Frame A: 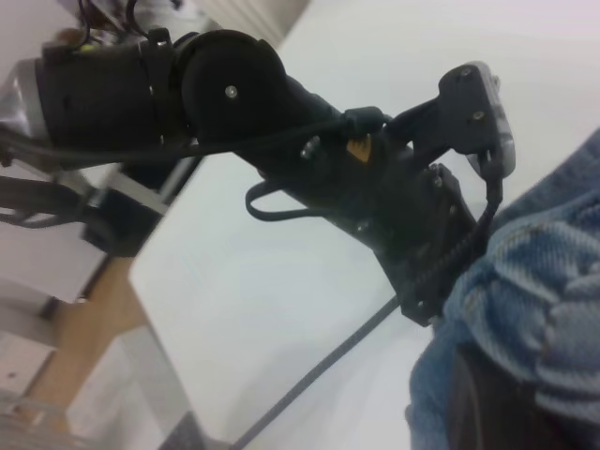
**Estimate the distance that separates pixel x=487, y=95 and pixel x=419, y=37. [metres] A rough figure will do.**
Around 0.36 m

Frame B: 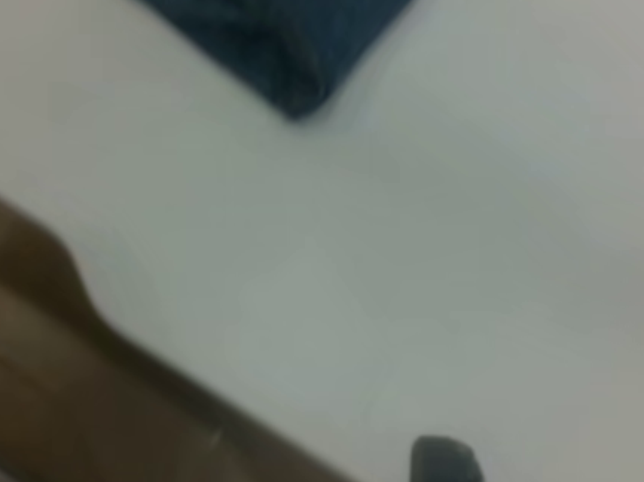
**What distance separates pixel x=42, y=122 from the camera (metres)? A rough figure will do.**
Around 0.44 m

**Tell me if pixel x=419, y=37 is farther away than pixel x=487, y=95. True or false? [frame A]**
True

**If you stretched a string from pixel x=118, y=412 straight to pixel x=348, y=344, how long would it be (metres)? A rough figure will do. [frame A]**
Around 1.05 m

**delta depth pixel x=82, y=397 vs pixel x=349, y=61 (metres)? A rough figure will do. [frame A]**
Around 0.84 m

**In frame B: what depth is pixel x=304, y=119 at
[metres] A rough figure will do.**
Around 0.44 m

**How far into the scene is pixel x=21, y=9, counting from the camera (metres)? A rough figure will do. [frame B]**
Around 0.46 m

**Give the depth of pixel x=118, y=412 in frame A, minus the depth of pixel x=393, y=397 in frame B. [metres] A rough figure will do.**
0.97 m

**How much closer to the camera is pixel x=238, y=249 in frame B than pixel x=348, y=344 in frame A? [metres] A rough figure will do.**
0.07 m

